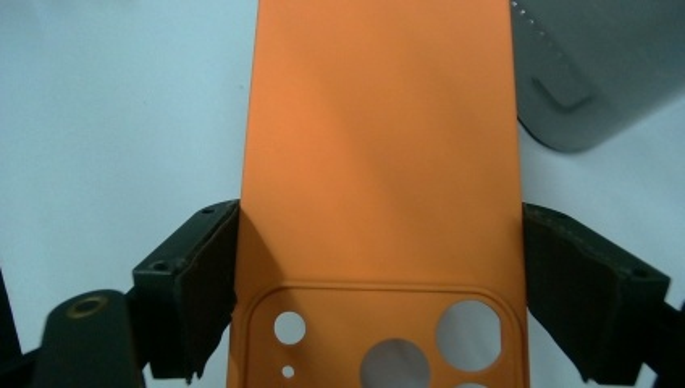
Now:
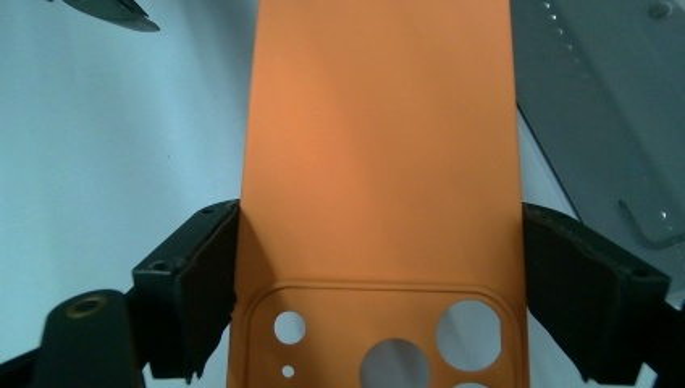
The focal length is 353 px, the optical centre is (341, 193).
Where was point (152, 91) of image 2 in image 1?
[125, 55]
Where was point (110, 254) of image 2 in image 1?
[103, 188]
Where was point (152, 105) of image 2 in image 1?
[126, 66]
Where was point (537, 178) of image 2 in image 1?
hidden
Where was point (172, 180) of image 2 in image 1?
[149, 121]
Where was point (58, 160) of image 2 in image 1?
[51, 121]
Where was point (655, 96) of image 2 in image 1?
out of view
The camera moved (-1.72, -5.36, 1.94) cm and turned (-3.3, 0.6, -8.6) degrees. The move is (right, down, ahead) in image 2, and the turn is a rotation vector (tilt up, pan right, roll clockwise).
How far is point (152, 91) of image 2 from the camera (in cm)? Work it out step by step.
In image 1: (125, 55)
Lens distortion: small
Without the rotation = (125, 55) rotated by (3.3, -0.6, 8.6) degrees = (139, -2)
Shift in y = -2 − 91 = -93 px
Pixels from centre = -2 − 193 = -195 px
Depth = (focal length × move down − pixels from centre × move ahead) ÷ shift = (353 × (-5.36) − (-195) × 1.94) ÷ (-93) = (-1892.08 − (-378.3)) ÷ (-93) = -1513.78 ÷ (-93) = 16.3 cm
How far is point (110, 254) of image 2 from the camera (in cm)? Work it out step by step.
In image 1: (103, 188)
Lens distortion: small
Without the rotation = (103, 188) rotated by (3.3, -0.6, 8.6) degrees = (101, 131)
Shift in y = 131 − 254 = -123 px
Pixels from centre = 131 − 193 = -62 px
Depth = (focal length × move down − pixels from centre × move ahead) ÷ shift = (353 × (-5.36) − (-62) × 1.94) ÷ (-123) = (-1892.08 − (-120.28)) ÷ (-123) = -1771.8 ÷ (-123) = 14.4 cm
